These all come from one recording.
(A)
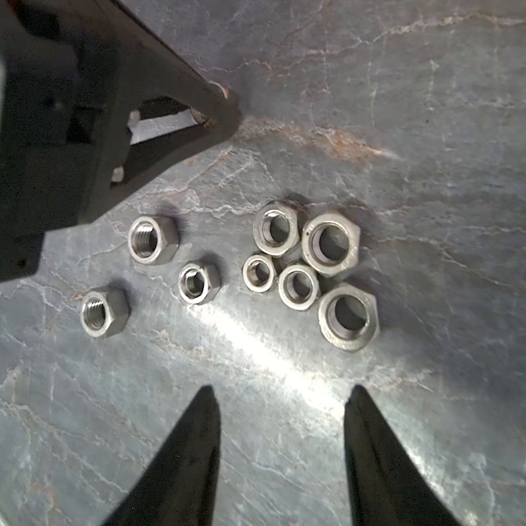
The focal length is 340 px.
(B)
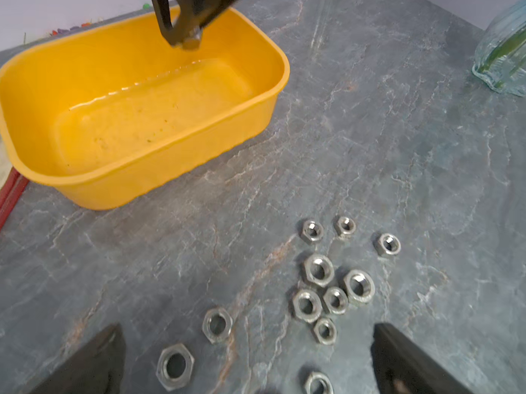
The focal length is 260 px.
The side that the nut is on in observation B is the left.
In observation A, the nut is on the right.
